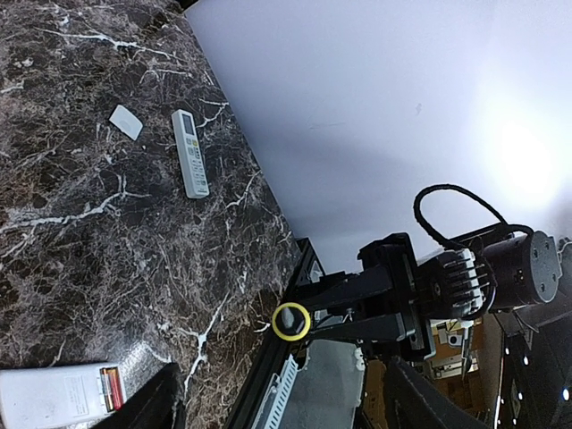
**Question:** Which is at less depth: the spot at pixel [286, 186] or the spot at pixel [263, 282]?
**Answer:** spot at pixel [263, 282]

**Question:** Measured from the camera, is the spot at pixel [37, 135] farther than the spot at pixel [268, 312]?
**Answer:** No.

**Question:** Quick one: how much further out is the spot at pixel [137, 293] than the spot at pixel [472, 307], in mm? Just the number.
**Answer:** 183

**Question:** Distance of the spot at pixel [37, 157] from the lens, in mm? Just the number.
**Answer:** 246

**Question:** Straight-line distance, the spot at pixel [268, 312] to the spot at pixel [472, 307], in mm? Just the number.
**Answer:** 457

